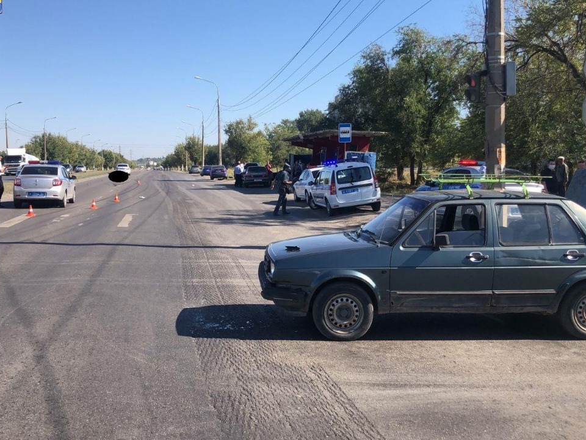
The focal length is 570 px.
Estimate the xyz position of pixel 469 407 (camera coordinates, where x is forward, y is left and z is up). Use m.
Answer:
(4.37, -1.35, -1.42)

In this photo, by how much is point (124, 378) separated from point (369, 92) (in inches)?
1271

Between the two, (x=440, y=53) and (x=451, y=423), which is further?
(x=440, y=53)

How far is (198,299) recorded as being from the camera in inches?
298

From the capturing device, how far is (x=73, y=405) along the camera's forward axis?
13.8 ft

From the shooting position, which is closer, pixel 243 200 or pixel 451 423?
pixel 451 423

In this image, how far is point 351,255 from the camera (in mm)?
5841

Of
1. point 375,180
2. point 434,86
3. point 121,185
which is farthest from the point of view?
point 121,185

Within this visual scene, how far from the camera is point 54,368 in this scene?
4.94 meters

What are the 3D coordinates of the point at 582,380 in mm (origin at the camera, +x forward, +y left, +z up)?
(4983, -2505, -1389)

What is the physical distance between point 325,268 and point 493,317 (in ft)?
8.34

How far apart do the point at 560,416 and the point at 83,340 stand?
4357 mm

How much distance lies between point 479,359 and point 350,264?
153 cm

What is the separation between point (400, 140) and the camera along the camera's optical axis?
32.5 metres

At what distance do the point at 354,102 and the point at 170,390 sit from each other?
37.4 meters

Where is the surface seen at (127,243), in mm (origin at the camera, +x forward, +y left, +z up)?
(12446, 3600, -512)

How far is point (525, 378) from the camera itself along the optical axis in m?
4.99

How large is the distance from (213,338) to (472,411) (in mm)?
2700

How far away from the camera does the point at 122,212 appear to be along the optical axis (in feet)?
63.1

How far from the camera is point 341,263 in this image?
581 centimetres

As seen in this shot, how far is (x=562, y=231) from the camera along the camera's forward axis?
6.12 meters

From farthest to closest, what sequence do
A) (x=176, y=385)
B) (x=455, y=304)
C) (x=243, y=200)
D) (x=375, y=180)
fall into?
1. (x=243, y=200)
2. (x=375, y=180)
3. (x=455, y=304)
4. (x=176, y=385)
